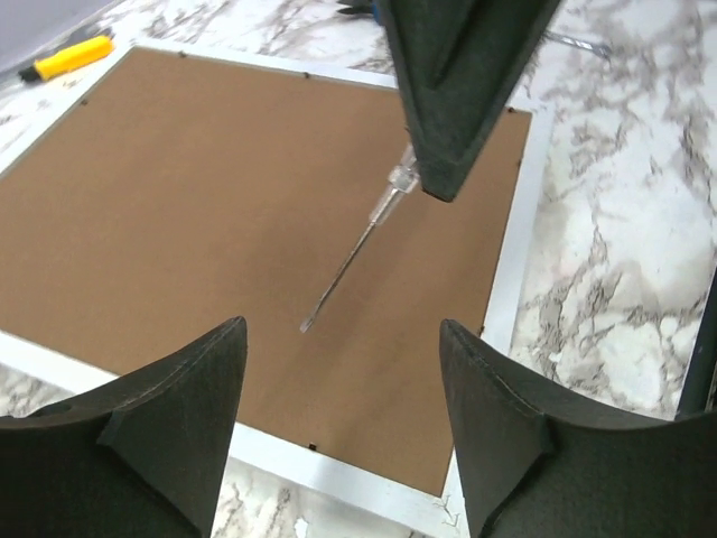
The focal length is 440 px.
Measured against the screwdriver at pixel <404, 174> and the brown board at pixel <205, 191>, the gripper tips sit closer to the screwdriver.
